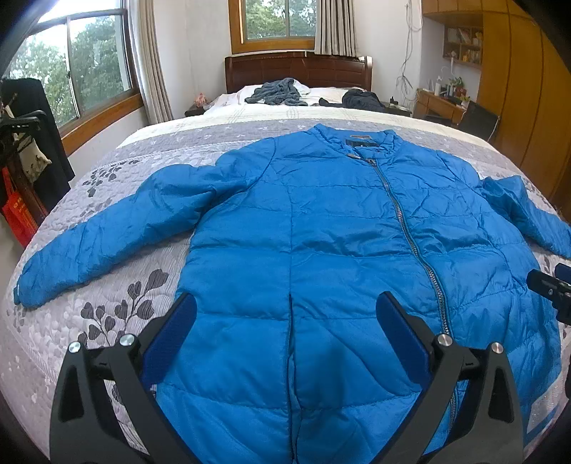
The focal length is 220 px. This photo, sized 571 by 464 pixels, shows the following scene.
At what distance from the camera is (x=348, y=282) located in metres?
0.16

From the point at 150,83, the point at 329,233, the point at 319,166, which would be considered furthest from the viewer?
the point at 150,83

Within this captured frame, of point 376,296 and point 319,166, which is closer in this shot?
point 376,296

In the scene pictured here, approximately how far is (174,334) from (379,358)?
4.75 inches

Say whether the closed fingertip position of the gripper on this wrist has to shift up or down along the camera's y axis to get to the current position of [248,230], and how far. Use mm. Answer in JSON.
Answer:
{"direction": "up", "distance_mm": 41}

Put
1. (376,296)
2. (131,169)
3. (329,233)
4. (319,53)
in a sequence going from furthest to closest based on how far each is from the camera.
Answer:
(319,53) > (131,169) > (329,233) > (376,296)

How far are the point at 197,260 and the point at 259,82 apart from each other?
2830 mm

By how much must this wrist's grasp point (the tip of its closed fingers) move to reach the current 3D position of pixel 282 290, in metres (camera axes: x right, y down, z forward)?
(-0.003, 0.005, 0.025)

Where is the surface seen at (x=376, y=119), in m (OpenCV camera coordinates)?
(0.262, -0.344, 0.536)

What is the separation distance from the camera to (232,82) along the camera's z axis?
2.26 m

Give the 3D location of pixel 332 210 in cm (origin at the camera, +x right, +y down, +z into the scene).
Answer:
(4.7, -2.6, 22.1)

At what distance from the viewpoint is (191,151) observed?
39.4cm

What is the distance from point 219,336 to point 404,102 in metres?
3.22

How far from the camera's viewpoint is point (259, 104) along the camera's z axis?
5.878ft

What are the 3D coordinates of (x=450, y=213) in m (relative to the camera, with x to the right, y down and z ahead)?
(0.204, -0.028, 0.215)

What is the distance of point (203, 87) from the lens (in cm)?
235.1

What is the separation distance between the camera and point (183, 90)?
205.4 centimetres

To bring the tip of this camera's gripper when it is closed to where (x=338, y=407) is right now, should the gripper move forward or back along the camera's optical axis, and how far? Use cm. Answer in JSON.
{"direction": "back", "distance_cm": 3.1}

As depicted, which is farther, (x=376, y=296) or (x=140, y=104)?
(x=140, y=104)

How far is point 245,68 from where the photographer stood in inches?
83.61

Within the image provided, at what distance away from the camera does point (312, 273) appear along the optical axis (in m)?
0.17

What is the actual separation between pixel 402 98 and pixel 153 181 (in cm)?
310.5

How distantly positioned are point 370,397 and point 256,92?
238.5 cm

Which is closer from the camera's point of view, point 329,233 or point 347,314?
point 347,314

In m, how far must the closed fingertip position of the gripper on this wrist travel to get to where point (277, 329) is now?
0.03

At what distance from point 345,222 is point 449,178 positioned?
24.5 centimetres

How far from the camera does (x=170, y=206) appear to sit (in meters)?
0.21
